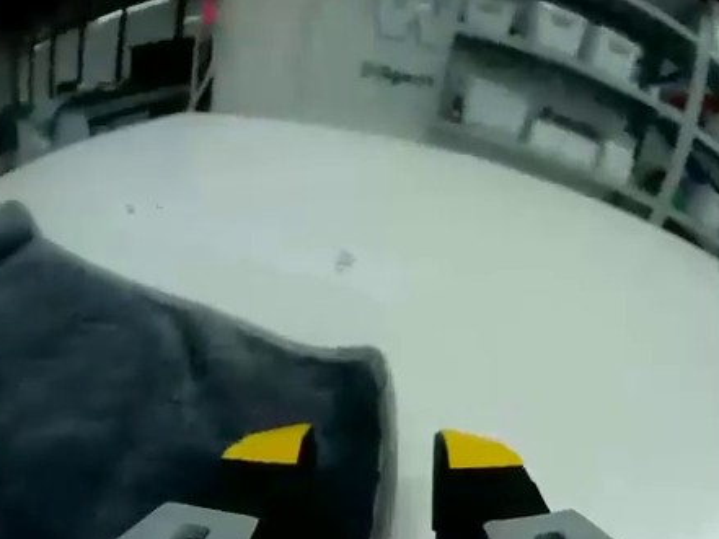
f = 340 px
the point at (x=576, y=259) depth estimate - 36.8 cm
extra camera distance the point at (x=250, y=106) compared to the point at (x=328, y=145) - 181.2 cm
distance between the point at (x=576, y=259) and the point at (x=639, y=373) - 19.1 cm
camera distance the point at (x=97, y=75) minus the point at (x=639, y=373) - 267.4 cm
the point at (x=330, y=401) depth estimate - 16.1 cm
